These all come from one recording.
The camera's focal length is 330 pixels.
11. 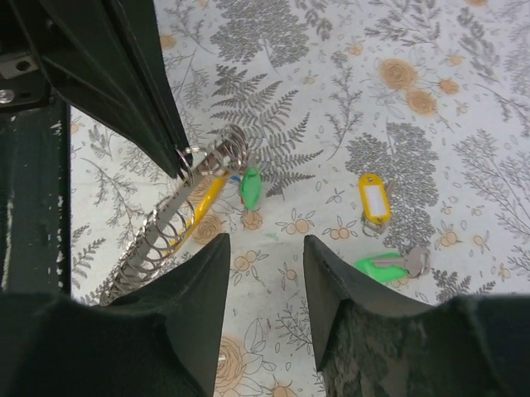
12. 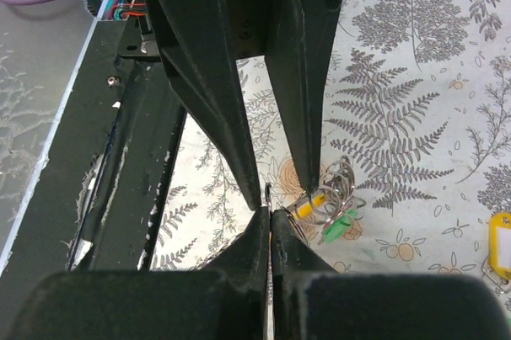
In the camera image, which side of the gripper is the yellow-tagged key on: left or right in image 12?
right
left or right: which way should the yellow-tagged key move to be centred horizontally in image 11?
left
